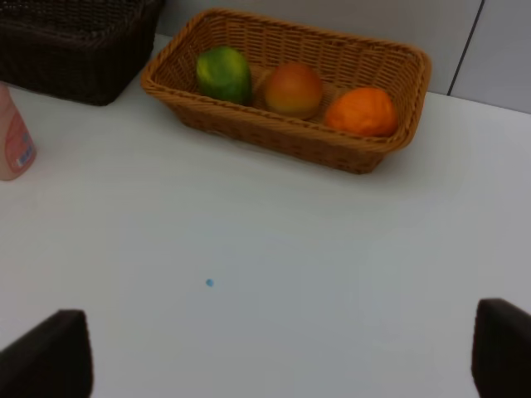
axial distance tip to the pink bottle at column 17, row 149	37.8 centimetres
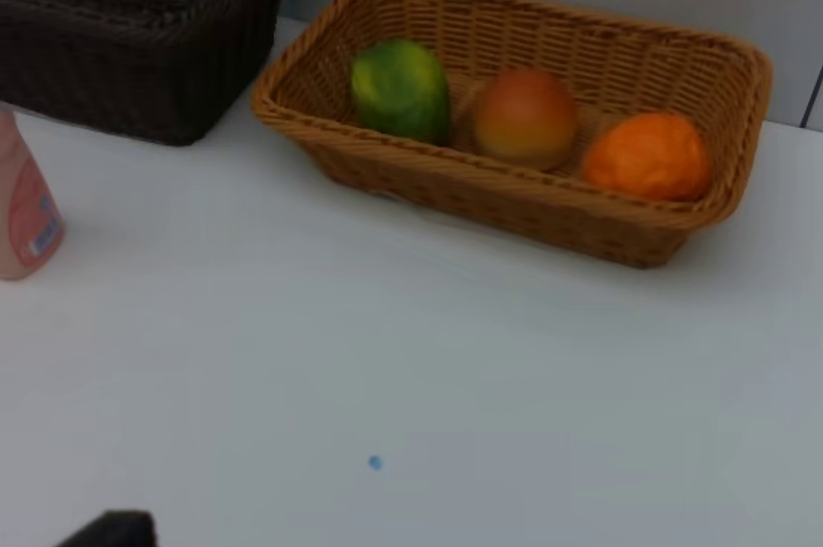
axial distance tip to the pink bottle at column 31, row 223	37.9 centimetres
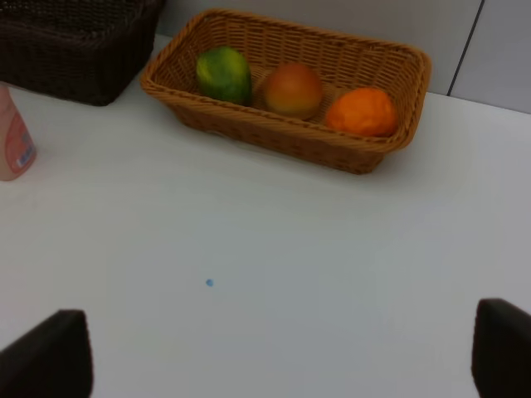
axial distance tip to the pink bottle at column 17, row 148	37.8 centimetres
